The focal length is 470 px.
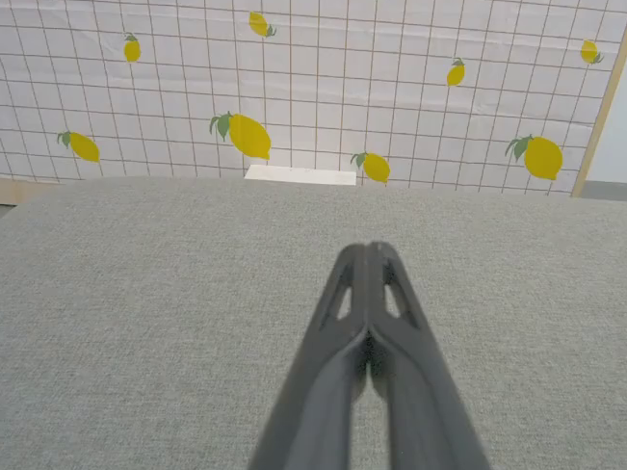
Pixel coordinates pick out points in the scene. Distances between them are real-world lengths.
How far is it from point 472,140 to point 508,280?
0.664m

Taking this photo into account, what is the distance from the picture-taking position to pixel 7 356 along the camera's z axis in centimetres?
26.7

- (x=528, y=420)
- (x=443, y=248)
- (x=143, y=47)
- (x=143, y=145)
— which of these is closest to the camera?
(x=528, y=420)

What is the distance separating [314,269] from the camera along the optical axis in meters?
0.320

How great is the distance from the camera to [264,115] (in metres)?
0.919

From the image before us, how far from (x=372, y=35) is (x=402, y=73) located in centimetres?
8.8

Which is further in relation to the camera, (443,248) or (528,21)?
(528,21)

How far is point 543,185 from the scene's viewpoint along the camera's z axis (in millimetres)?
935

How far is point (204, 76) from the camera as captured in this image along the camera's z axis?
0.889 metres

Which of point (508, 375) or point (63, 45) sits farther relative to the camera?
point (63, 45)

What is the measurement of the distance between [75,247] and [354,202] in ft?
0.725

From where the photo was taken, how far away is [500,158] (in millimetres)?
921

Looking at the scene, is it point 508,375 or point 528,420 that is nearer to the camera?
point 528,420

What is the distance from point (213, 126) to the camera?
0.943m

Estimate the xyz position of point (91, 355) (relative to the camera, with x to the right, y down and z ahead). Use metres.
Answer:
(-0.120, 0.066, 0.263)

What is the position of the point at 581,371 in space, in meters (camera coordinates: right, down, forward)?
(0.144, 0.074, 0.242)

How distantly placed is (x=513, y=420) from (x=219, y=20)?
0.812 meters

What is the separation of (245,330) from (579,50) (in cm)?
83.1

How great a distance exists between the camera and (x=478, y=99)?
0.862 meters

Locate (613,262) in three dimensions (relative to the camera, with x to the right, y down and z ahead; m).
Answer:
(0.222, 0.020, 0.329)

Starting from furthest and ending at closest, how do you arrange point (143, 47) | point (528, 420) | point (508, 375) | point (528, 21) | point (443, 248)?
point (143, 47)
point (528, 21)
point (443, 248)
point (508, 375)
point (528, 420)

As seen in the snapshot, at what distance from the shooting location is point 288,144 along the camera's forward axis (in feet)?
3.114
